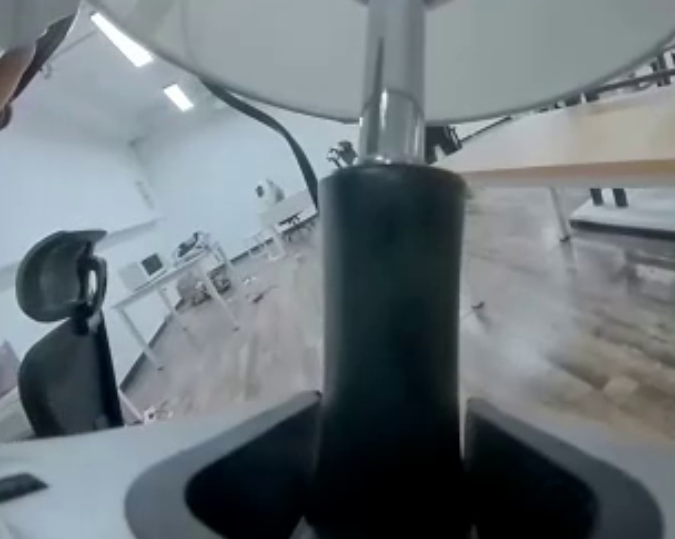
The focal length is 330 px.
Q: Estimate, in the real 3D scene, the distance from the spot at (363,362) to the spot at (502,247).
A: 85.3 inches
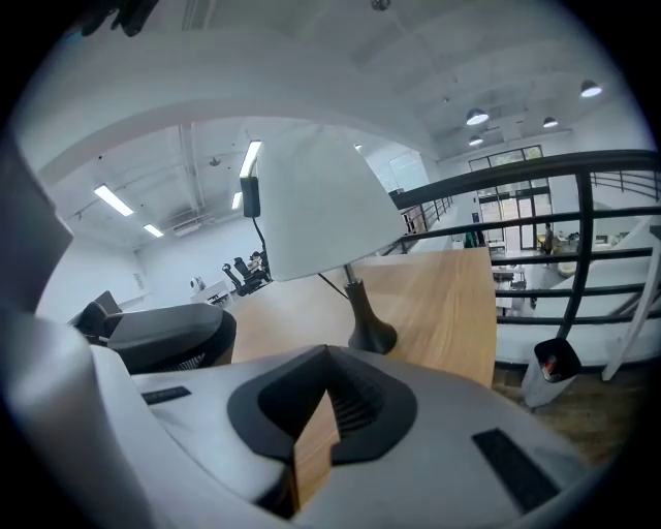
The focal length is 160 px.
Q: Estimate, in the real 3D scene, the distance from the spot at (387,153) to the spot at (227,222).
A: 219.5 inches
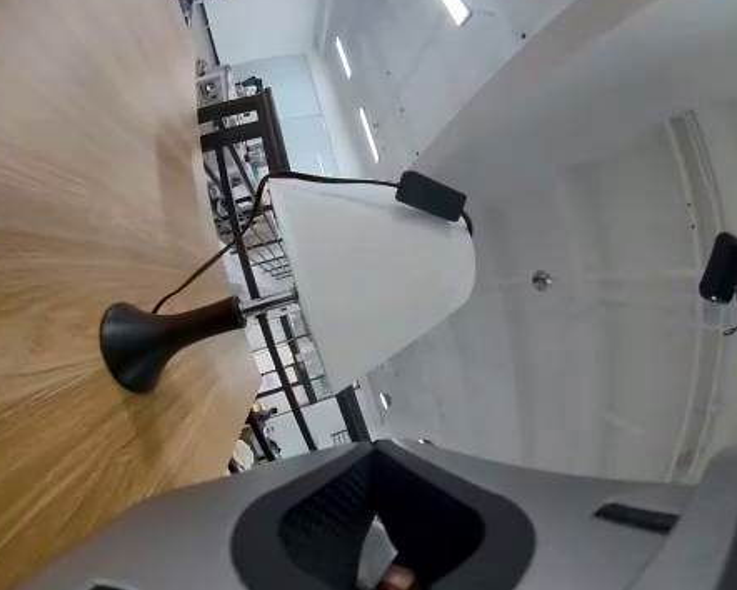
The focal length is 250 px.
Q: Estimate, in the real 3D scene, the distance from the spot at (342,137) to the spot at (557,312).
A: 218.1 inches
